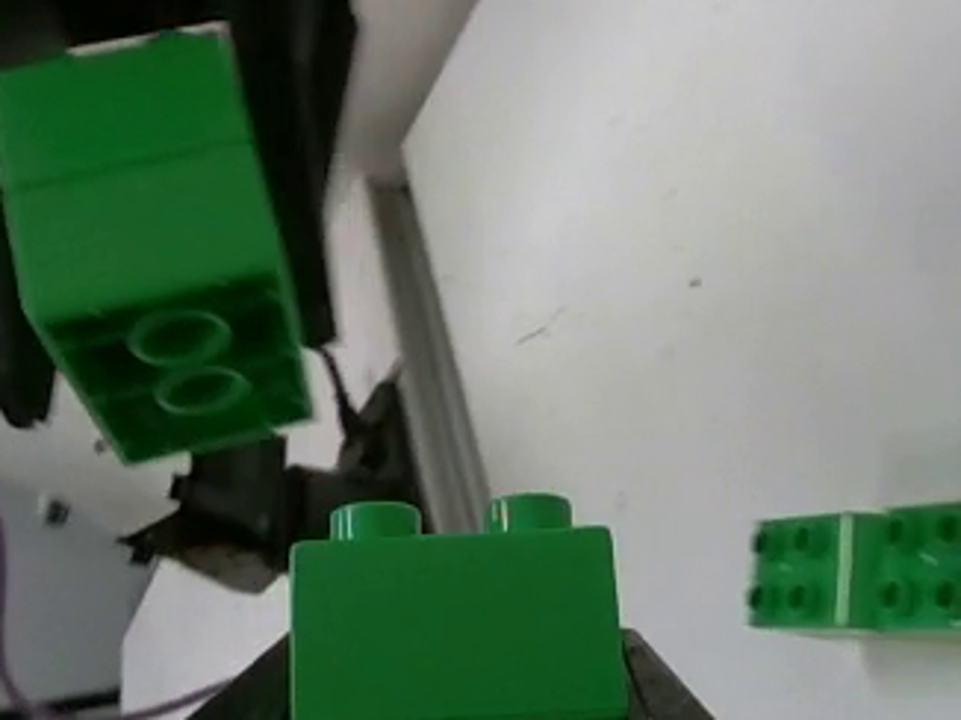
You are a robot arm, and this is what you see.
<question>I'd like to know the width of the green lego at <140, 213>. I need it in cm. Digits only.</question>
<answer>3.2</answer>
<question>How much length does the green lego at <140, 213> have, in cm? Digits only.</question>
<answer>5.5</answer>
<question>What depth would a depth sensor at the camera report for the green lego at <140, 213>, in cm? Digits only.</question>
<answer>14.7</answer>
